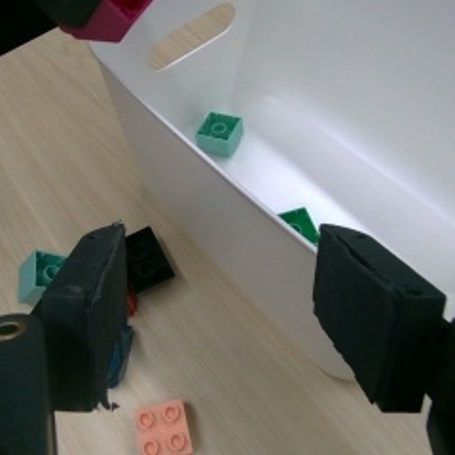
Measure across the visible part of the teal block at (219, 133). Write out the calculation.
Real span: about 3.5 cm
Opposite edges: (200, 129), (239, 139)
Span in pixels = sqrt((239 - 200)^2 + (139 - 129)^2) = 40 px
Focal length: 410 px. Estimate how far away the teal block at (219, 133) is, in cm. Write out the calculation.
Distance from the camera = focal length * real span / span in pixels = 410 * 3.5 / 40 = 35.9 cm
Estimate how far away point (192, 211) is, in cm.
26.9
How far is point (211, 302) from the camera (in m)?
0.306
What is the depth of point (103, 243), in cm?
8.9
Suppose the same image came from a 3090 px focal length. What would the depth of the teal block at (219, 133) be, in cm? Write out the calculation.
Distance from the camera = focal length * real span / span in pixels = 3090 * 3.5 / 40 = 270.4 cm
